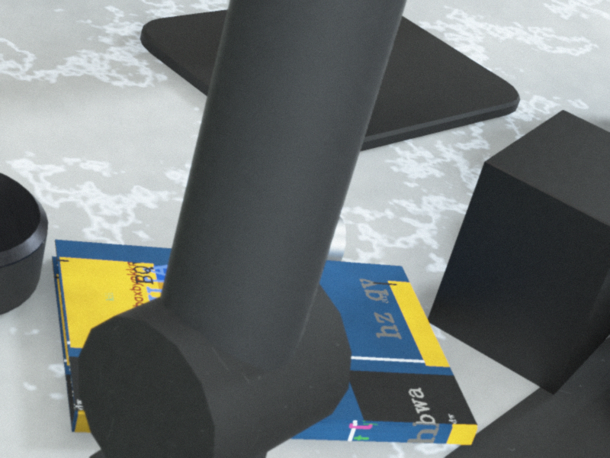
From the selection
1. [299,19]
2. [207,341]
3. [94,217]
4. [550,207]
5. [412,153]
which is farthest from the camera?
[412,153]

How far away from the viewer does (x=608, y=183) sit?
0.618 metres

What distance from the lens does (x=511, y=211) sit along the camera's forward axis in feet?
1.996

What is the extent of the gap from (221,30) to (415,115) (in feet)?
0.462

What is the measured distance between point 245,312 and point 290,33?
0.290ft

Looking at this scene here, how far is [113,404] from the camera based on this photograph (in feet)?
1.360

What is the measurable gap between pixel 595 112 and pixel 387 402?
1.375 ft

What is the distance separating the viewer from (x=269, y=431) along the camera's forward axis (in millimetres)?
409

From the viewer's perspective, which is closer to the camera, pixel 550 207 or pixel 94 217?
pixel 550 207

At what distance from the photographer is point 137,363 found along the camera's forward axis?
401 mm

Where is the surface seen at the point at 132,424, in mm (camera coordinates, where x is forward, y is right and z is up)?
(411, -53, -60)

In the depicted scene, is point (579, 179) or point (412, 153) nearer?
point (579, 179)

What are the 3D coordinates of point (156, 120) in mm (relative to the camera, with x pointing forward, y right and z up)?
(763, -85, 62)

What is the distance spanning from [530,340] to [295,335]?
0.809ft

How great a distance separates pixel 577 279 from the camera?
0.601 metres

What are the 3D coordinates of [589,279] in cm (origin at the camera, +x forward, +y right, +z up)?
(59.8, 12.8, -2.3)

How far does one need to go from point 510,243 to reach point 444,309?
53 millimetres

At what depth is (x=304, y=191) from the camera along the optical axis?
1.210 ft

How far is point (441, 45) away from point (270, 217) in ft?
1.926

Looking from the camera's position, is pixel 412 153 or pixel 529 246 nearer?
pixel 529 246

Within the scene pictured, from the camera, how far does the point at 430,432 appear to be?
57.3cm

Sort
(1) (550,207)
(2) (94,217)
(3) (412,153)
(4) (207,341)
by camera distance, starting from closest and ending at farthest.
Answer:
(4) (207,341), (1) (550,207), (2) (94,217), (3) (412,153)

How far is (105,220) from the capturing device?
0.663 meters
